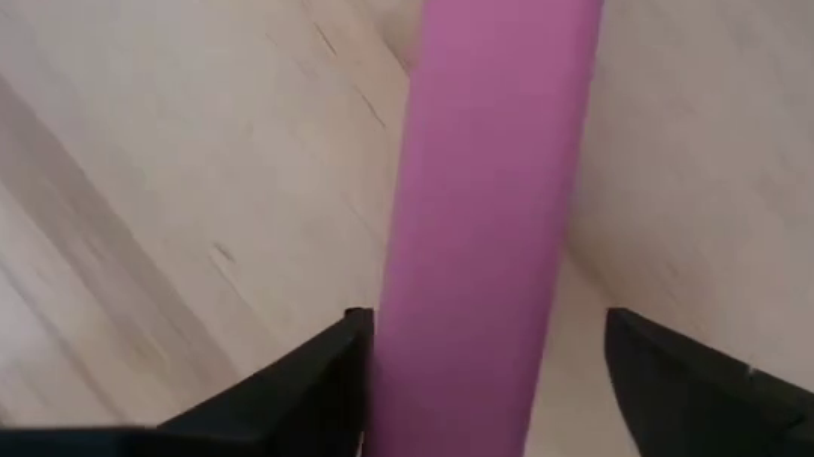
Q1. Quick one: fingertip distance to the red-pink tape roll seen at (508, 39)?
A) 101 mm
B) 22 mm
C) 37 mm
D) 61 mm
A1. D) 61 mm

